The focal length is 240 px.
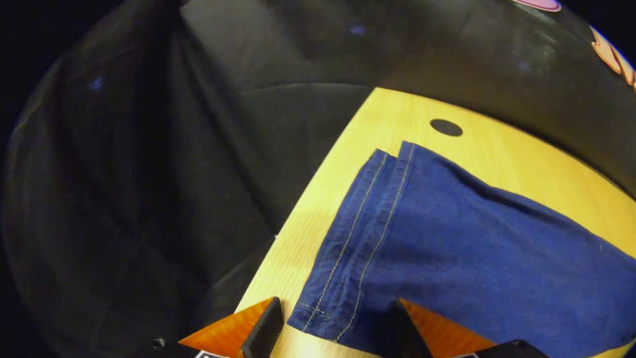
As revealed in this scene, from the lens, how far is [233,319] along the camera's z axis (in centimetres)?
9.1

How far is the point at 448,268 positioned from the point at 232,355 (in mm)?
146

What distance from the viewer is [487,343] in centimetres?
5.0

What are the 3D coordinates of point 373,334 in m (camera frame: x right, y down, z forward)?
(0.031, 0.104, 0.104)

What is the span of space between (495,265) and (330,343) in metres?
0.140

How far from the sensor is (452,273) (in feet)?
0.416

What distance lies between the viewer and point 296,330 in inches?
4.35

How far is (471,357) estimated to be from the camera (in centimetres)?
4.2

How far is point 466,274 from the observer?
0.409ft

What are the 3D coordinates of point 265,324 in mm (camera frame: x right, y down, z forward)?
(-29, 81, 92)

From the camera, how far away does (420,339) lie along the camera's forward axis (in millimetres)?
68

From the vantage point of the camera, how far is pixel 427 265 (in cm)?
13.4

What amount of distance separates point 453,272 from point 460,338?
0.075 metres

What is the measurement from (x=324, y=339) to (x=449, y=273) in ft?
0.323

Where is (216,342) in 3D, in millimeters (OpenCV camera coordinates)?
(-46, 76, 68)

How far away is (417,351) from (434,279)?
73 millimetres

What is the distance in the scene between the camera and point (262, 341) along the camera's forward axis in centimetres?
8.2
